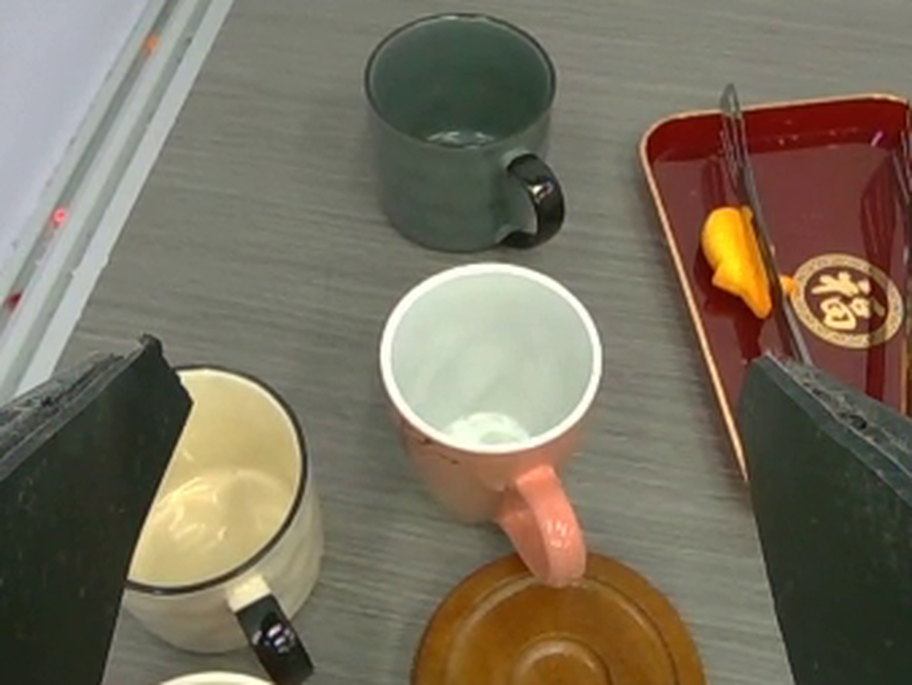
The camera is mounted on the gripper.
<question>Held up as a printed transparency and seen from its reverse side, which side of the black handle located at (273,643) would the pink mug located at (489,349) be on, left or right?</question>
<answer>left</answer>
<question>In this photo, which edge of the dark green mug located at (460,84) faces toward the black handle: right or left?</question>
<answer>left</answer>
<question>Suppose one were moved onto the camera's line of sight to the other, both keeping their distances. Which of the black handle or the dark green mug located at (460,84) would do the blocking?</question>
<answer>the black handle</answer>
